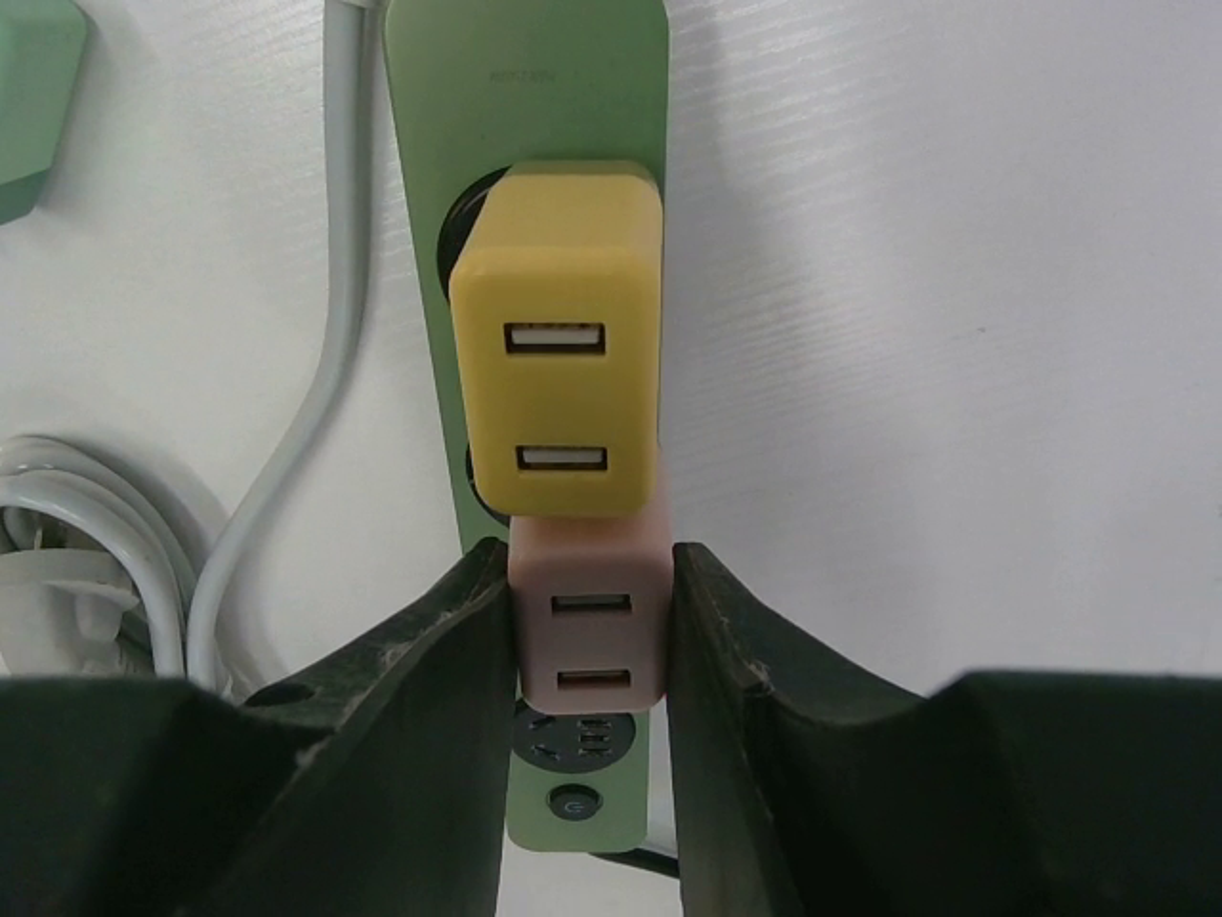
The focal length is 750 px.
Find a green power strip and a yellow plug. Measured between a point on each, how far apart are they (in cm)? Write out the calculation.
Green power strip: at (503, 85), depth ≈ 11.4 cm
Yellow plug: at (558, 272), depth ≈ 8.6 cm
Difference across the image ≈ 3.7 cm
Depth difference = 11.4 - 8.6 = 2.8 cm
Total distance = √(difference across the image² + depth difference²) = √(3.7² + 2.8²) = 4.6 cm
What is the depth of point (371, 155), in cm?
14.5
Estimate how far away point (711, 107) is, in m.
0.141
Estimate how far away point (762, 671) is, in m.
0.076
